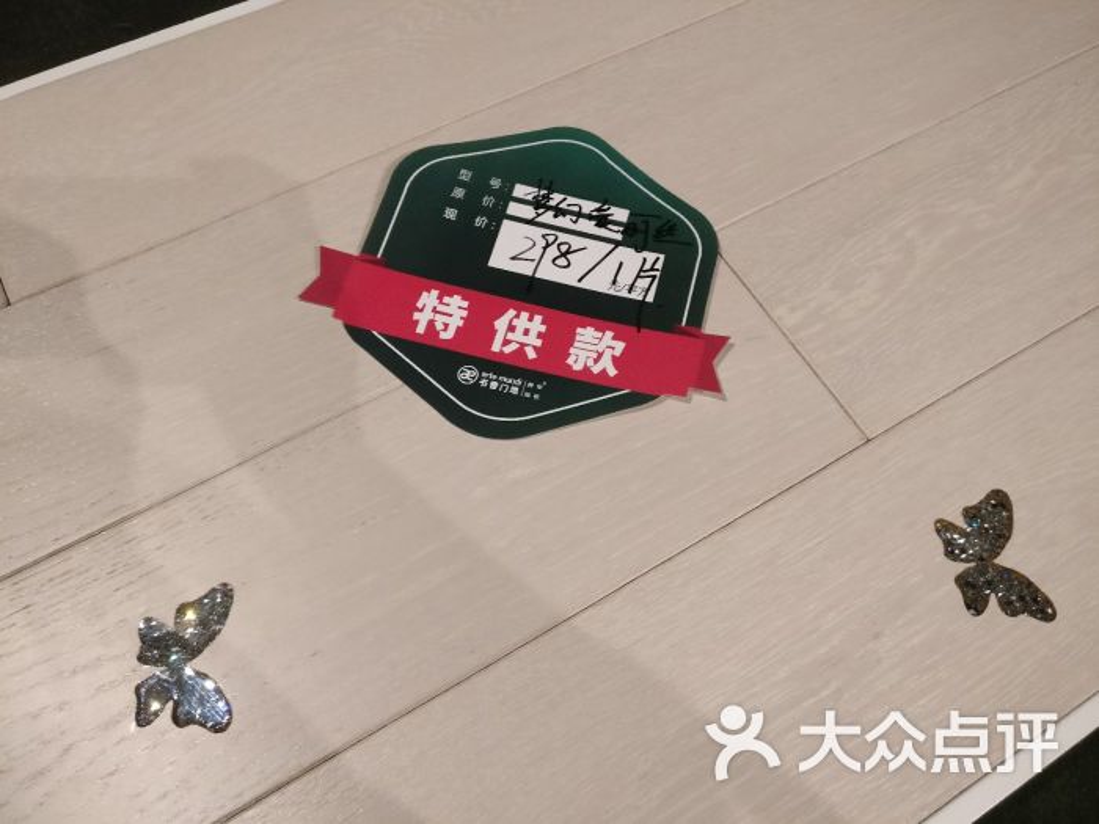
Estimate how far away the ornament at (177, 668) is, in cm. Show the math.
Opposite edges: (219, 583), (217, 734)
True size ≈ 8.3 cm
Size in the image = √((219 - 217)² + (734 - 583)²) = 151 px
Focal length ≈ 890 px
Depth = focal length × true size / size in the image = 890 × 8.3 / 151 = 48.9 cm
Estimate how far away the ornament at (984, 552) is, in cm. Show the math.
Opposite edges: (993, 488), (1048, 622)
True size ≈ 8.6 cm
Size in the image = √((1048 - 993)² + (622 - 488)²) = 145 px
Depth = focal length × true size / size in the image = 890 × 8.6 / 145 = 52.8 cm
